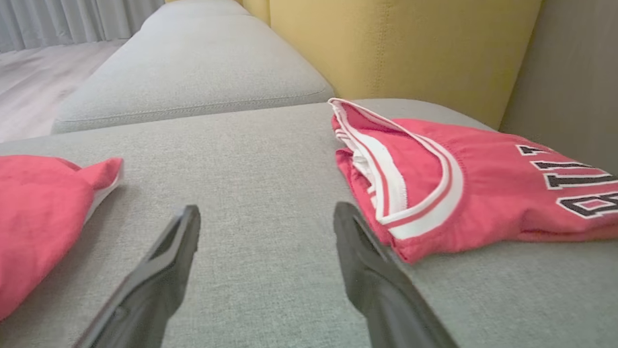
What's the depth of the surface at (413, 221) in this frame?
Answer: 0.211 metres or so.
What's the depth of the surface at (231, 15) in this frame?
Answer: 1.373 metres or so.
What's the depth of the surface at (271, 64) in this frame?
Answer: 0.702 metres or so.
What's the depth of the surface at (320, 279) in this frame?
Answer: 0.200 metres or so.
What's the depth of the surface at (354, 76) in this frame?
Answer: 0.652 metres or so.
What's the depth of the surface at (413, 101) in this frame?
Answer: 0.517 metres or so.
